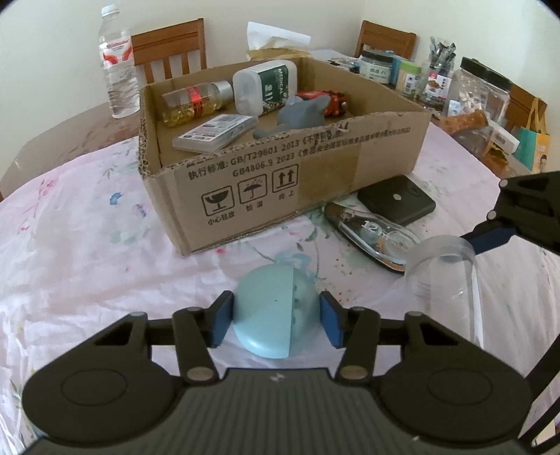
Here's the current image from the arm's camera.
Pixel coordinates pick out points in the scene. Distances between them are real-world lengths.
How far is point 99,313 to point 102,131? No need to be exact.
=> Approx. 14 inches
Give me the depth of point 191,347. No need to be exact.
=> Approx. 3 inches
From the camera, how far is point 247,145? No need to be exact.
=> Approx. 6 inches
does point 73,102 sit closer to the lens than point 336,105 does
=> No
